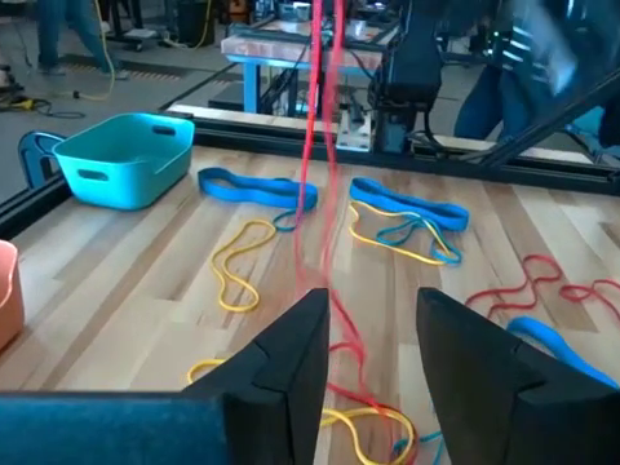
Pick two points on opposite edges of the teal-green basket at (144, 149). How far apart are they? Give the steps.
True size ≈ 15.9 cm
Opposite edges: (71, 188), (194, 131)
Apparent size = √((194 - 71)² + (188 - 131)²) = 136 px
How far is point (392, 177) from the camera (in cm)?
58.7
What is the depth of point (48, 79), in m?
3.746
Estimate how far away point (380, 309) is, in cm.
35.7
